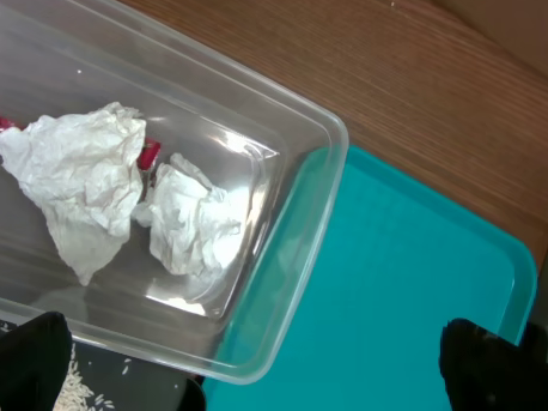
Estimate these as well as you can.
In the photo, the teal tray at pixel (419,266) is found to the right of the gripper.
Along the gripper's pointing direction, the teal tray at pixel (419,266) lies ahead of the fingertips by 26 cm.
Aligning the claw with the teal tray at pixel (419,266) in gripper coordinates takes 17 cm to the right and 17 cm down.
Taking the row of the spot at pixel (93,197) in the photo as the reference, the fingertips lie below it.
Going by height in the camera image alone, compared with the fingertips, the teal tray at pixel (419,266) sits higher.
